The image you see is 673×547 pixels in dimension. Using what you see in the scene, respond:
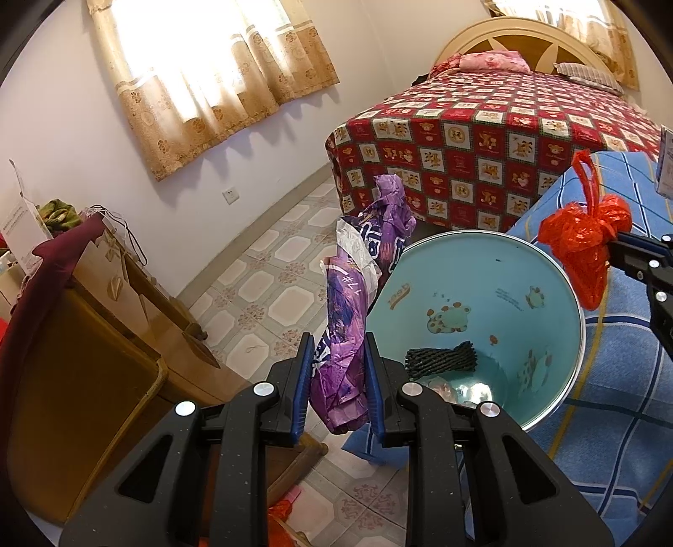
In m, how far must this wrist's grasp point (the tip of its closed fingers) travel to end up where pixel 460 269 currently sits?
0.23

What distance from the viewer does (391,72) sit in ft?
7.01

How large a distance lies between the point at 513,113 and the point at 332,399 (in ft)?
2.72

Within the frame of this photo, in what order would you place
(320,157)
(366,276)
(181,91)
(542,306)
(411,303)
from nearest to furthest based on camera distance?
(366,276) → (542,306) → (411,303) → (181,91) → (320,157)

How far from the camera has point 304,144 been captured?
174.7 centimetres

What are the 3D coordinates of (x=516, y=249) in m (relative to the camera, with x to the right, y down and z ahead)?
(0.193, -0.029, 0.230)

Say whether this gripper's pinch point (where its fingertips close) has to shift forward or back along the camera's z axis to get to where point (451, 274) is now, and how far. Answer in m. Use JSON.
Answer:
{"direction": "forward", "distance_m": 0.174}

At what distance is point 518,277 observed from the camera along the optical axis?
0.24 m

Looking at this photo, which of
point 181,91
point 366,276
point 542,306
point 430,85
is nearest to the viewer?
point 366,276

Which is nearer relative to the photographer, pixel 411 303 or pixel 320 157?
pixel 411 303

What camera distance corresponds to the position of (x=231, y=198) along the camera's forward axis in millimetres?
1475

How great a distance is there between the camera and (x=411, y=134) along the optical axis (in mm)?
720

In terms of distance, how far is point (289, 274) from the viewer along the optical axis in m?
1.32

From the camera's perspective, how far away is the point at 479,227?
2.647ft

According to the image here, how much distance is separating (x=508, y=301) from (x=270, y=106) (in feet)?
5.39

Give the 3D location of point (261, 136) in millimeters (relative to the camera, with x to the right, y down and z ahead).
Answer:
(-492, -922, 1475)

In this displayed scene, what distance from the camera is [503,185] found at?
2.080ft

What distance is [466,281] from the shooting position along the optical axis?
1.000ft

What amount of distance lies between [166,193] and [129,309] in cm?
115.1

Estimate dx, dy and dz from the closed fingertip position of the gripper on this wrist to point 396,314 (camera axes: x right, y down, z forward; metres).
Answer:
(0.072, 0.010, 0.177)

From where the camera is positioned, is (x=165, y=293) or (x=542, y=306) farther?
(x=165, y=293)

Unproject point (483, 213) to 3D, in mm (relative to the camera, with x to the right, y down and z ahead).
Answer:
(493, -214, 756)

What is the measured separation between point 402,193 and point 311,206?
166.7 centimetres

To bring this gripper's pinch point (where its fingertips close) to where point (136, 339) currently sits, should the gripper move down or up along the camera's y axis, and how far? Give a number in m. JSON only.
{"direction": "down", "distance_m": 0.048}

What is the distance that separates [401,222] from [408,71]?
115.30 inches

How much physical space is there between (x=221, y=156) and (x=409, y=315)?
1.49 m
